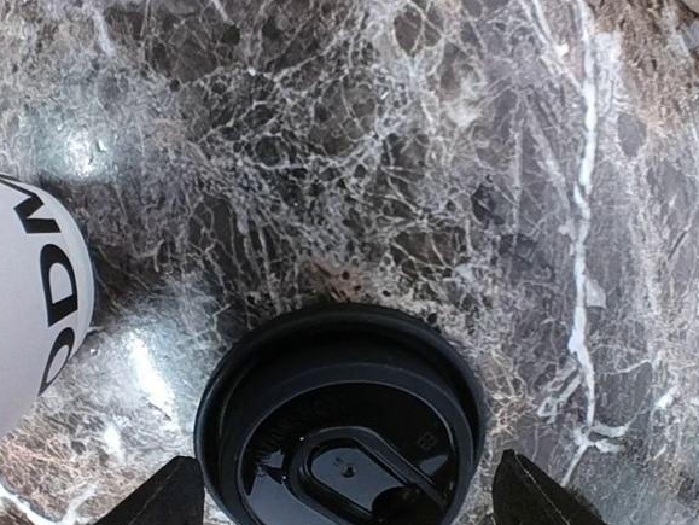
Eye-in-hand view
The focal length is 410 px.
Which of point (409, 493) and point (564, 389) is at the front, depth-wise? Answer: point (409, 493)
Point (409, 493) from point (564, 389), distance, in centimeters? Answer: 6.6
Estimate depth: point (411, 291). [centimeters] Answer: 11.6
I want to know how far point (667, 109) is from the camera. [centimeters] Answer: 12.1
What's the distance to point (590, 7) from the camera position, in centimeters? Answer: 11.2
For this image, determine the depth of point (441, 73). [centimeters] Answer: 10.9
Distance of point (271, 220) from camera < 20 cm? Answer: yes
